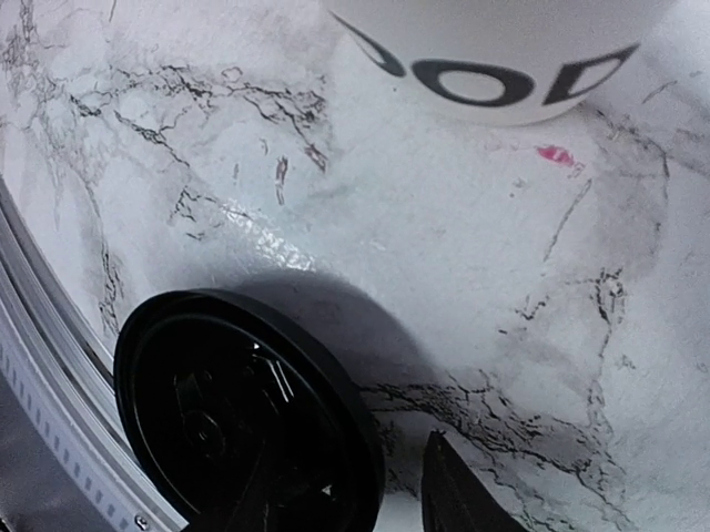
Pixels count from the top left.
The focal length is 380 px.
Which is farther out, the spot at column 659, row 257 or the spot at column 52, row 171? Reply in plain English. The spot at column 52, row 171 is further.
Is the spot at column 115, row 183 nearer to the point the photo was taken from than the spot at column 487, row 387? No.
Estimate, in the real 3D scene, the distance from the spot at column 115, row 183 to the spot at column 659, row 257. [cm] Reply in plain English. Roughly 17 cm in a straight line.
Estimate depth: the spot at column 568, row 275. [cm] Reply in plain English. It's roughly 8 cm from the lens.
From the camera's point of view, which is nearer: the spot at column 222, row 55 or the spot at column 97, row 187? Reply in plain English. The spot at column 222, row 55.
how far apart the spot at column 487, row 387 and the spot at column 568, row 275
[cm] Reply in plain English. Roughly 3 cm.
